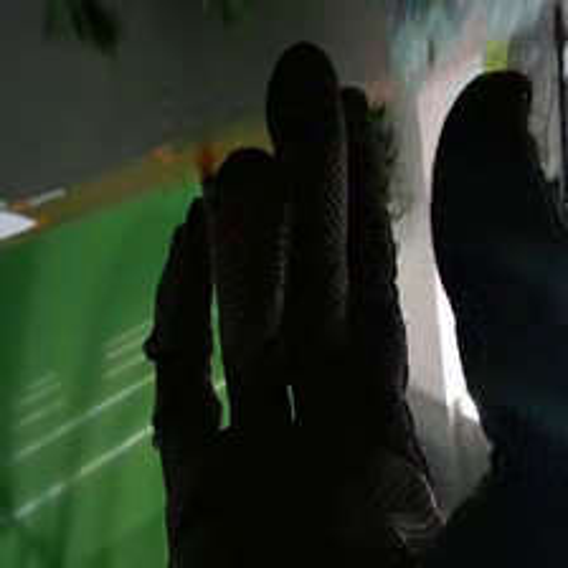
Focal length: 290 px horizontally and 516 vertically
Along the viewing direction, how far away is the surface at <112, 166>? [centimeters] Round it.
The depth is 25cm.
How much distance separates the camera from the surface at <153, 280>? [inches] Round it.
It's 48in away.
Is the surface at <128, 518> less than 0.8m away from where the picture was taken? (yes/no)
no
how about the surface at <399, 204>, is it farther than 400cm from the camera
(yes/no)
no
